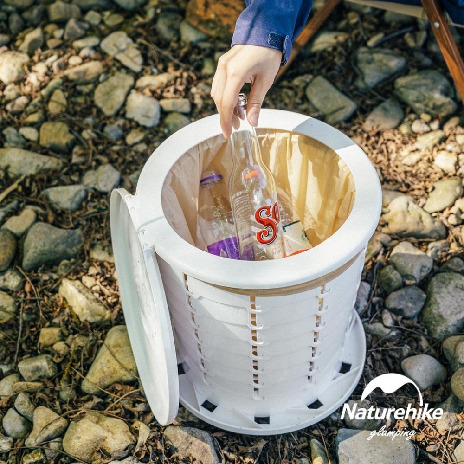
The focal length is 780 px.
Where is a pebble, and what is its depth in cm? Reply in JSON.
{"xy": [111, 362], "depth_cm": 119.5}
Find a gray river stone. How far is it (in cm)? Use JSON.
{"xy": [427, 93], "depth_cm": 149.1}
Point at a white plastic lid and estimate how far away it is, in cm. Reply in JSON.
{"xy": [145, 309], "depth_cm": 106.2}
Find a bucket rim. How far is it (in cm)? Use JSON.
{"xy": [268, 268], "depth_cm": 91.1}
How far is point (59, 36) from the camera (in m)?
1.691
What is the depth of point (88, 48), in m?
1.659
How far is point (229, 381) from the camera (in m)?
1.074
